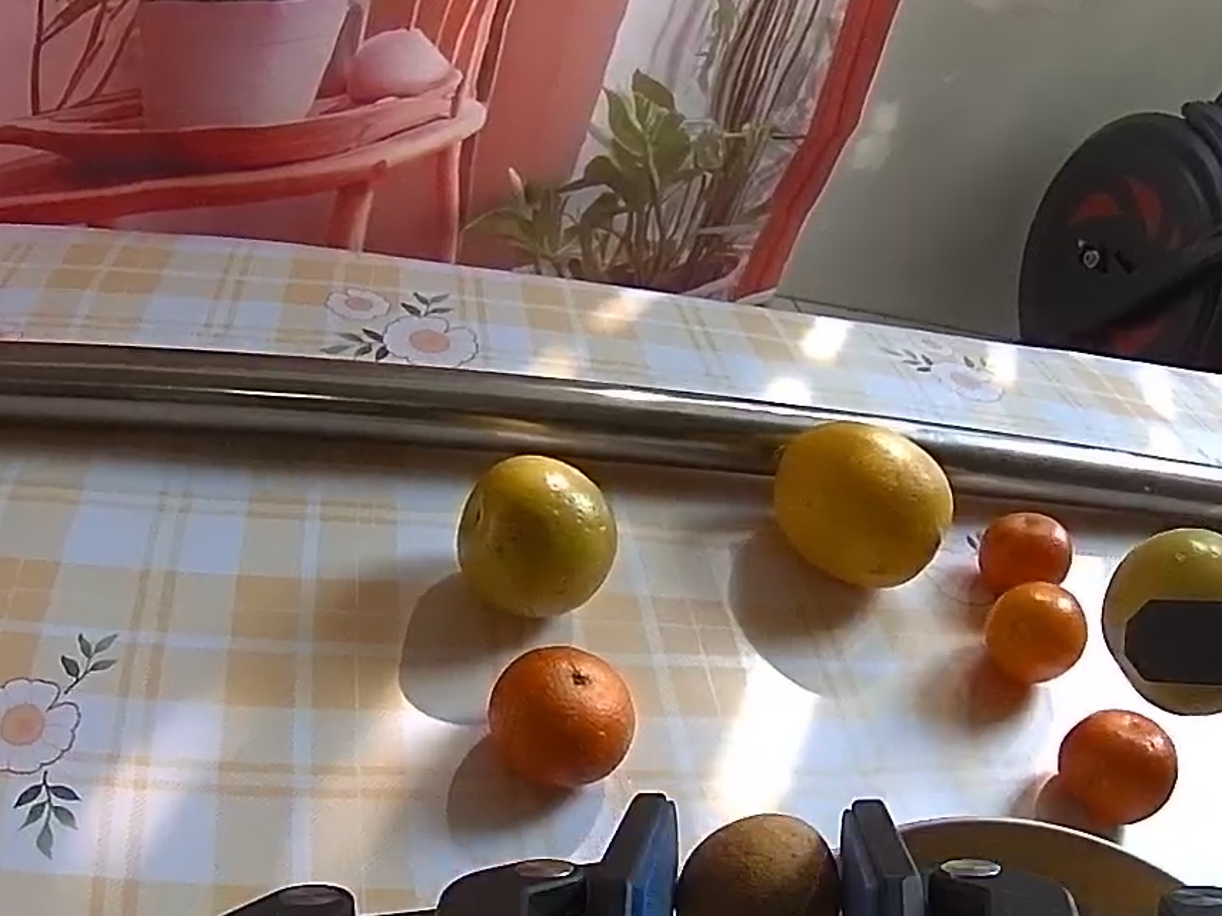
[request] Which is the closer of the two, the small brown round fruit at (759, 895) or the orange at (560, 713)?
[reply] The nearer one is the small brown round fruit.
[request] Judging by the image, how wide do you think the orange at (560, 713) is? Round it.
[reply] Something like 4 centimeters.
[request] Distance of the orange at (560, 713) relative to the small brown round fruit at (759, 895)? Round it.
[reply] Approximately 14 centimeters.
